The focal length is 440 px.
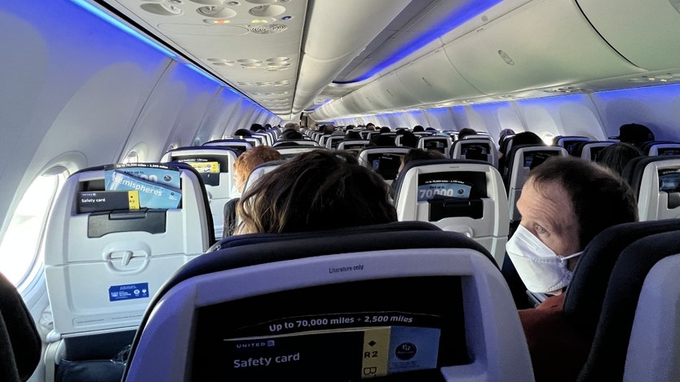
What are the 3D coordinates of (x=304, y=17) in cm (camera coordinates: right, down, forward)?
(-33, -163, 416)

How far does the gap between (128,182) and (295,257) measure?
2.05 m

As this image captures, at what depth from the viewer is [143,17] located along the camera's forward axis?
388 centimetres

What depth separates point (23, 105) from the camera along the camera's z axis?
3456mm

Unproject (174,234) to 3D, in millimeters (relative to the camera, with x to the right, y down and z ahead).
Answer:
(-968, 254, 2628)

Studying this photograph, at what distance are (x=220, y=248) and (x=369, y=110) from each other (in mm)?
21872

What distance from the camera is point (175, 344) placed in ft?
2.34

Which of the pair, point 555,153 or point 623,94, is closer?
point 555,153

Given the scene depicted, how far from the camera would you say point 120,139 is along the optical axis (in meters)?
6.03

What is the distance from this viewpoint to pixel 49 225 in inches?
94.4

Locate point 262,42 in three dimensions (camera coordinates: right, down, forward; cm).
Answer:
(-89, -170, 511)

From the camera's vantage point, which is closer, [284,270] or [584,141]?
[284,270]

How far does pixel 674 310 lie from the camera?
84cm

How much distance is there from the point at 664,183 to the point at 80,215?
4039 mm

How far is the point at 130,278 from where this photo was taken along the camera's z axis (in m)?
2.66

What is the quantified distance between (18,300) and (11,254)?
13.6 ft

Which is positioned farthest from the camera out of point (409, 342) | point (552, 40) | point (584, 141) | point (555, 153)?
point (584, 141)

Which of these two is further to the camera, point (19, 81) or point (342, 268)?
point (19, 81)

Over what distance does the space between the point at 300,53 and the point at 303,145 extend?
5.39ft

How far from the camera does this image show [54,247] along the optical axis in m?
2.45

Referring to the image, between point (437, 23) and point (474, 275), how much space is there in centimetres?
764

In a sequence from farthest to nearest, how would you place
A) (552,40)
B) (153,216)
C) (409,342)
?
1. (552,40)
2. (153,216)
3. (409,342)

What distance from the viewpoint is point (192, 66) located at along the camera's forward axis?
308 inches
